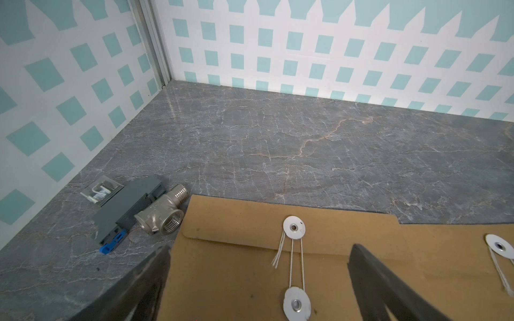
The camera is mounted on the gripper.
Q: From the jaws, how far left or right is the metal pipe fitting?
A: 9.5 centimeters left
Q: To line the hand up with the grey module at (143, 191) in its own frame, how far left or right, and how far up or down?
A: 12.5 centimeters left / 3.2 centimeters down
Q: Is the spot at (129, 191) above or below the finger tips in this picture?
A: above
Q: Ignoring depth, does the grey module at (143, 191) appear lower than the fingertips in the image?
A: no
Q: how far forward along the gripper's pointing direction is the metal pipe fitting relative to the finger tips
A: about 6.8 centimeters
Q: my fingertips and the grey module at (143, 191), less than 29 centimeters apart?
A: yes
